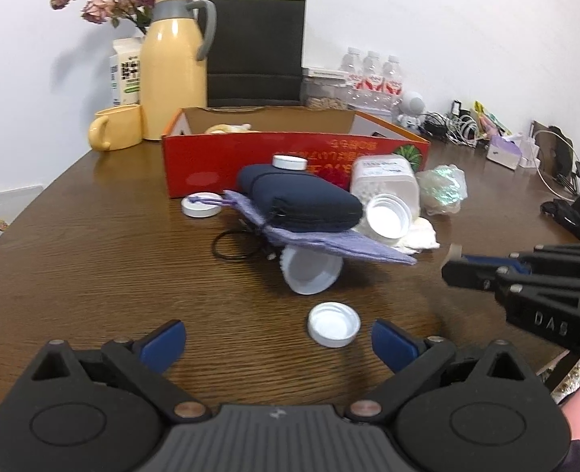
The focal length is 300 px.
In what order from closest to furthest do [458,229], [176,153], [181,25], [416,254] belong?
[416,254], [176,153], [458,229], [181,25]

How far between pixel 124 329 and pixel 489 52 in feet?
4.12

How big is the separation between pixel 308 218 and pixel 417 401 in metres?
0.14

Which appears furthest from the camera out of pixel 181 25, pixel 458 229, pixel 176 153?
pixel 181 25

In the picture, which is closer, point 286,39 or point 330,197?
point 330,197

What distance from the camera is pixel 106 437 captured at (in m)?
0.04

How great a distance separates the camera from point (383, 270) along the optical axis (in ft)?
0.77

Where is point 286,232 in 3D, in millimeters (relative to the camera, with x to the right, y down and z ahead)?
(-2, -2, 177)

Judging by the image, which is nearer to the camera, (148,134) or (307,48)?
(148,134)

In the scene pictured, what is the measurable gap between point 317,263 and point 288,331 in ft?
0.16

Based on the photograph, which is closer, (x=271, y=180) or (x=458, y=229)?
(x=271, y=180)

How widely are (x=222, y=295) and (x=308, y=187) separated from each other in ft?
0.32

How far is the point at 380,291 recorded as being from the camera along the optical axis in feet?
0.70

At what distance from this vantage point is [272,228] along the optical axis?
178mm

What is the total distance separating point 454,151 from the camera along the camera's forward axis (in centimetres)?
70.1

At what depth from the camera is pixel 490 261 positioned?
152 mm

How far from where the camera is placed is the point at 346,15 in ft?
2.19

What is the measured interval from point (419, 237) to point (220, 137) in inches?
8.53

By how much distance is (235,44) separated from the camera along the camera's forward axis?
58.9 centimetres

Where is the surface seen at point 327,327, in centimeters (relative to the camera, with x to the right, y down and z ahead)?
(2.2, 5.3, 16.9)

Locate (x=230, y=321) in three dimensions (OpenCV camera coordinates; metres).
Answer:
(-0.037, 0.053, 0.179)

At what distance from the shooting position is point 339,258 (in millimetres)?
204

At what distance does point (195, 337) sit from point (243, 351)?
0.099 feet
